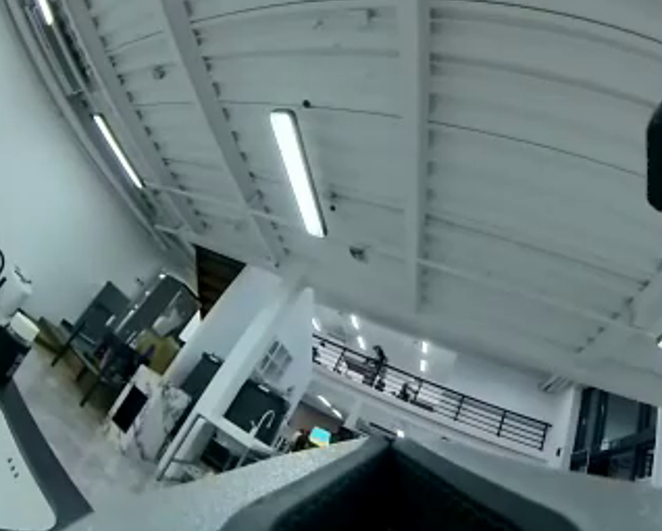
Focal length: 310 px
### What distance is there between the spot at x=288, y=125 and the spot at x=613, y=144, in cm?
About 205.3 centimetres, straight-line.

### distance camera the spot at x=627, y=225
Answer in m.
It's 1.534 metres away.

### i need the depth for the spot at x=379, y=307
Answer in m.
It's roughly 3.754 metres from the lens.

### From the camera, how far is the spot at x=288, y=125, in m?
It's 2.138 metres away.

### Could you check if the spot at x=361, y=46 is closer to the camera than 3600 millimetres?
Yes.

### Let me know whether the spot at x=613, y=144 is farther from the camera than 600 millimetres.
Yes.

